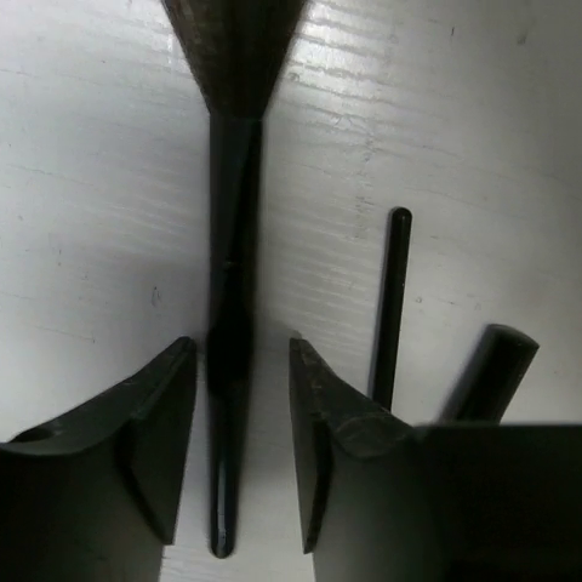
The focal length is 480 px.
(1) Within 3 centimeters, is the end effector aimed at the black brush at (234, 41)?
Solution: nope
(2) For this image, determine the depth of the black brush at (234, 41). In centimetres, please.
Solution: 11.6
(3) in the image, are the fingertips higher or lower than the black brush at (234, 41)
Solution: lower
